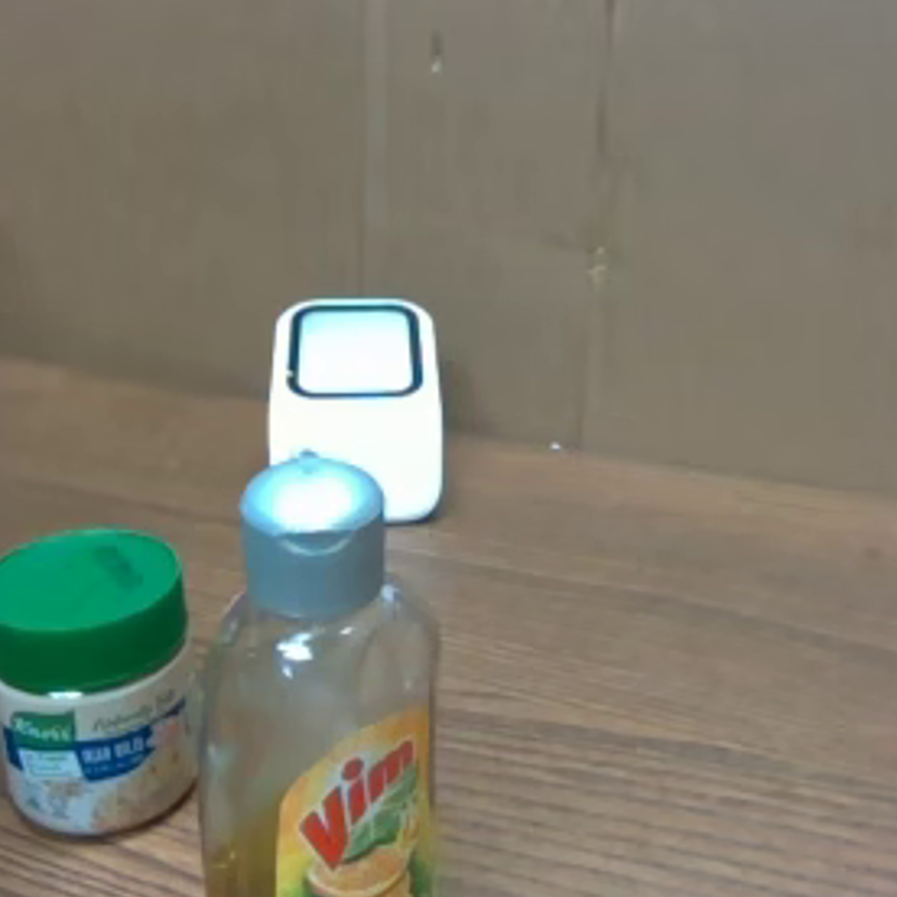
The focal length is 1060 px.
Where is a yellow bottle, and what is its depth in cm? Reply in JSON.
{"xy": [316, 687], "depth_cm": 22.8}
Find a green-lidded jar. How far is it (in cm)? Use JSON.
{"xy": [79, 596], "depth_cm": 33.4}
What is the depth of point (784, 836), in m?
0.354
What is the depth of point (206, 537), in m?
0.547
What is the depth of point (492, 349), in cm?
65.6
